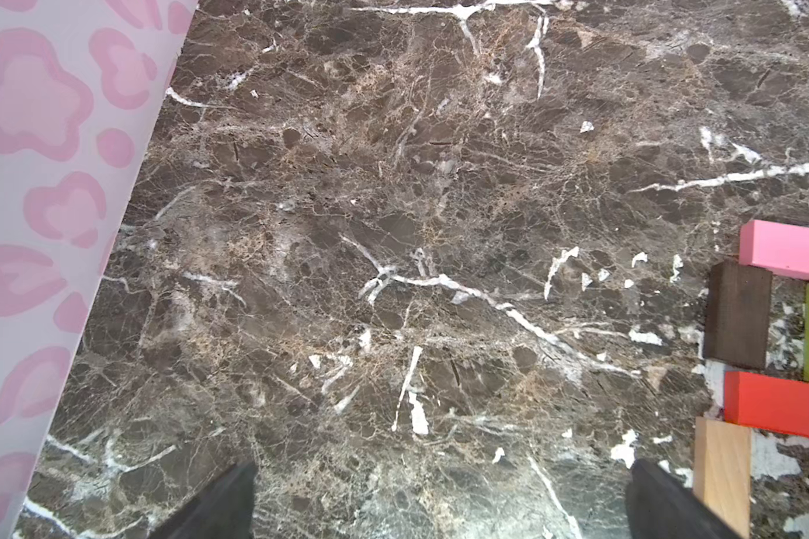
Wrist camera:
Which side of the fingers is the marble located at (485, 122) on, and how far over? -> 4 cm right
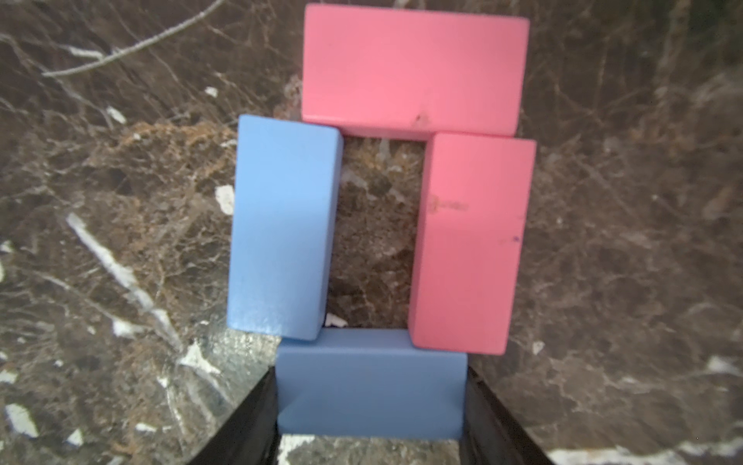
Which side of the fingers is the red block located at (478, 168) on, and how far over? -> 3 cm right
